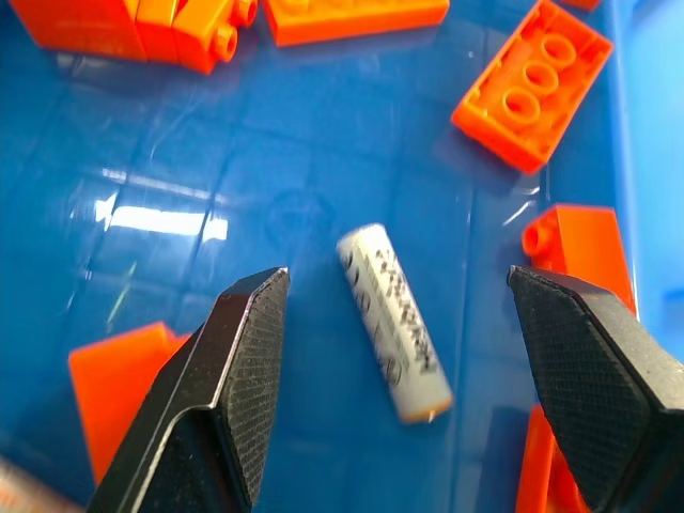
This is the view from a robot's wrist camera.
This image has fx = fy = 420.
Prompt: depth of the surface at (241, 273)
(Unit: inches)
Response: That's 4.5in.

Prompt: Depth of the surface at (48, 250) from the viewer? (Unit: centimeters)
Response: 10.9cm, roughly.

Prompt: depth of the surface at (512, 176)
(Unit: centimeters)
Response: I'd estimate 13.7cm.

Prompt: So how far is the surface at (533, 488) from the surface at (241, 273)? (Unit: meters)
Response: 0.088m or so.

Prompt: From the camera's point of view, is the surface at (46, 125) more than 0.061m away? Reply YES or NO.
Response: YES

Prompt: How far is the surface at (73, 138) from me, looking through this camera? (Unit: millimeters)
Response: 120mm or so.

